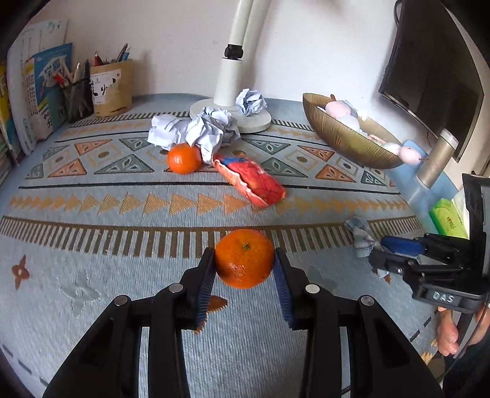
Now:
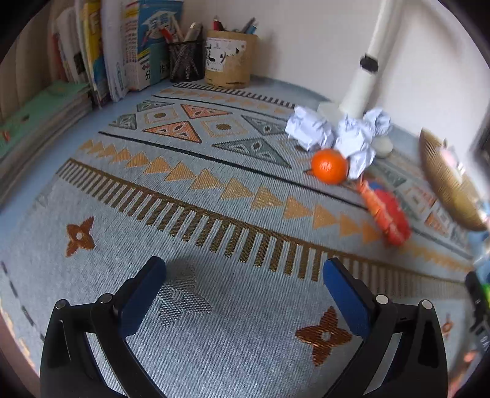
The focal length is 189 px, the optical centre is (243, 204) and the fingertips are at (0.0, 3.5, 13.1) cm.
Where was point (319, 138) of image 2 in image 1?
[173, 138]
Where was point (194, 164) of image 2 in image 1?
[81, 193]
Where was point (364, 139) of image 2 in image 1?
[204, 124]
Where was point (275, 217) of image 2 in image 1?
[136, 215]
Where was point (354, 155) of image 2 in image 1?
[198, 141]
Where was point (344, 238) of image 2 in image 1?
[202, 215]
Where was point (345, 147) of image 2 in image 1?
[190, 137]
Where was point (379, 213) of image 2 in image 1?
[236, 183]
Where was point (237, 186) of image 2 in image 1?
[109, 200]
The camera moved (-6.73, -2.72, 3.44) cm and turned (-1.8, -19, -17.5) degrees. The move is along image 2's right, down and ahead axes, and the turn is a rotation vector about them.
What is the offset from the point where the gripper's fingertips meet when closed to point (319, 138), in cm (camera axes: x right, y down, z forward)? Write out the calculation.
Same point in image 1: (173, 138)
Lens distortion: too large to triangulate
Estimated depth ~ 18.3 cm
Right of the camera ~ 8.2 cm
Down from the camera ~ -7.1 cm
Offset = (right, down, depth) - fingertips = (8.2, -7.1, 18.3) - (0.0, 3.5, 13.1) = (8.2, -10.6, 5.2) cm
Between the fingers? no
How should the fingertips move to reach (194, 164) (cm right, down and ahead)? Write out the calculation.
Same point in image 1: (81, 193)
Lens distortion: too large to triangulate
Estimated depth ~ 17.4 cm
Right of the camera = (x - centre x) * depth / focal length = (194 - 243) * 17.4 / 189 = -4.5 cm
Down from the camera = (y - centre y) * depth / focal length = (164 - 204) * 17.4 / 189 = -3.7 cm
Offset = (right, down, depth) - fingertips = (-4.5, -3.7, 17.4) - (0.0, 3.5, 13.1) = (-4.5, -7.2, 4.3) cm
Between the fingers? no
